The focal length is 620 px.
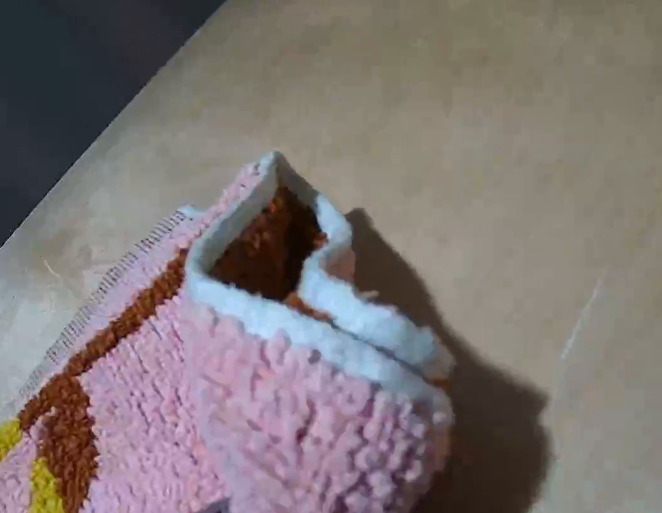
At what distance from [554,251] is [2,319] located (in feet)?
0.817

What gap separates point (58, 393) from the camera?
176mm

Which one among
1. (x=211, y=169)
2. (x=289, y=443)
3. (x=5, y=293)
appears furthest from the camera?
(x=5, y=293)

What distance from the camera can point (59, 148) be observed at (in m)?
0.820

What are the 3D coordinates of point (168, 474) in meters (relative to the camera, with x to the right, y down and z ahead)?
(-0.037, 0.049, 0.134)

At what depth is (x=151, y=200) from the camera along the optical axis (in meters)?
0.260

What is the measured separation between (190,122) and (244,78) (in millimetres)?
32

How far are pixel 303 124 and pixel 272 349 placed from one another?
146 mm

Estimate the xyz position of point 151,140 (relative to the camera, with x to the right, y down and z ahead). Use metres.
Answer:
(-0.086, -0.058, 0.299)

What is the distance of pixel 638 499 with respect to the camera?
9.6 centimetres

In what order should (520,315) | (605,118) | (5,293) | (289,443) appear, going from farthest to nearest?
(5,293) → (605,118) → (520,315) → (289,443)

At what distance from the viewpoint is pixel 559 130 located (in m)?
0.157

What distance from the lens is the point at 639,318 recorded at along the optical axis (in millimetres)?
115

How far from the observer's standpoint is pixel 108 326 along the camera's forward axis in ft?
0.596

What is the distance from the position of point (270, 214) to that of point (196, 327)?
0.046m

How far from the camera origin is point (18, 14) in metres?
0.733

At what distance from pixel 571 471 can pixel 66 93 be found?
2.743 feet

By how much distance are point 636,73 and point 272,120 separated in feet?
0.432

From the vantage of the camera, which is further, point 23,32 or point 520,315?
point 23,32

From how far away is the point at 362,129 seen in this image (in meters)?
0.204

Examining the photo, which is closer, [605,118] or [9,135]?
[605,118]

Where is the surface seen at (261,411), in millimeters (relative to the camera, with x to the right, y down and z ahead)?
(-11, 24, 94)
